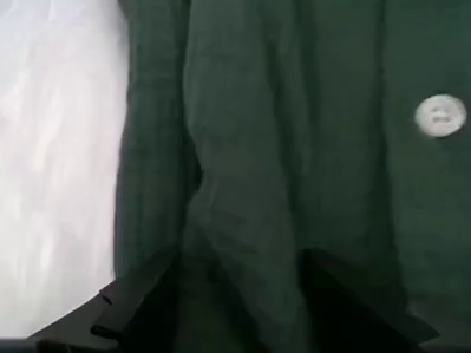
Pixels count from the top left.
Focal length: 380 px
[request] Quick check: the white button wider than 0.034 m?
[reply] no
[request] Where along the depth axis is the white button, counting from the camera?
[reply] The picture puts the white button at a depth of 0.107 m.
